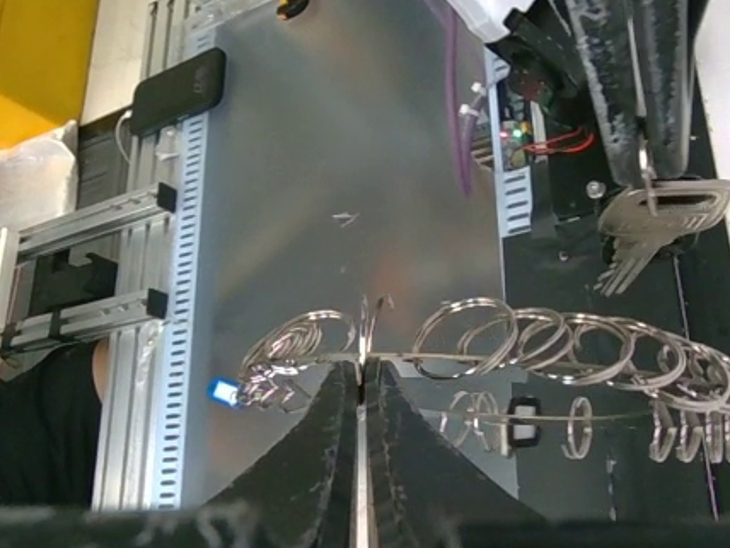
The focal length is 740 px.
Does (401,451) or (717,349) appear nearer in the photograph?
(401,451)

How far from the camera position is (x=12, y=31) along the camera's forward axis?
228.5 cm

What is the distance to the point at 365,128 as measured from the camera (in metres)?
0.713

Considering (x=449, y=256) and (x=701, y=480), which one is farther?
(x=449, y=256)

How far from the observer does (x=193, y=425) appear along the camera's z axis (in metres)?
0.713

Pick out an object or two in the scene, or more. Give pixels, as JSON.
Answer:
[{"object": "key", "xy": [662, 210]}]

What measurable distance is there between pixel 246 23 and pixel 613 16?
0.801 meters

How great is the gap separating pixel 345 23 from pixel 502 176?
10.90 inches

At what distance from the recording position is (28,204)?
95.49 inches

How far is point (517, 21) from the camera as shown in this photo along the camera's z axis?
1.620 ft

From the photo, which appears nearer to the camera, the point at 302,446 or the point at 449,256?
the point at 302,446

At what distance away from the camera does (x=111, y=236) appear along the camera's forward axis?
877 millimetres

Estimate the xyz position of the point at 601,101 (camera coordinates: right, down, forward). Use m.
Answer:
(0.042, -0.030, 0.130)

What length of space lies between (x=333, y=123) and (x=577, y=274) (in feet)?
1.001

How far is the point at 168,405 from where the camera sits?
0.739m

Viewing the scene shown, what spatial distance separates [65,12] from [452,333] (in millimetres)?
2362

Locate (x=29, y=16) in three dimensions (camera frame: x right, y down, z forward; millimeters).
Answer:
(-1068, -821, 2352)

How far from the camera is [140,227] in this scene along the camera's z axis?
0.849 meters
